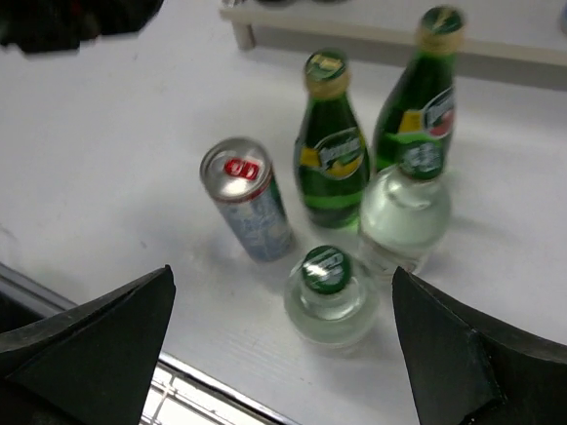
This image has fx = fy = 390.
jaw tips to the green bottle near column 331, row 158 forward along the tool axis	14.2 centimetres
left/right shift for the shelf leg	6.2 centimetres to the left
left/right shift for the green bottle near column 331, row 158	3.1 centimetres to the right
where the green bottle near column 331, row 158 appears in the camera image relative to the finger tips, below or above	above
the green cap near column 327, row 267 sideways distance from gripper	2.2 centimetres to the right
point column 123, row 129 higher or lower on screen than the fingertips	higher
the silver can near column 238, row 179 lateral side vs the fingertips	left
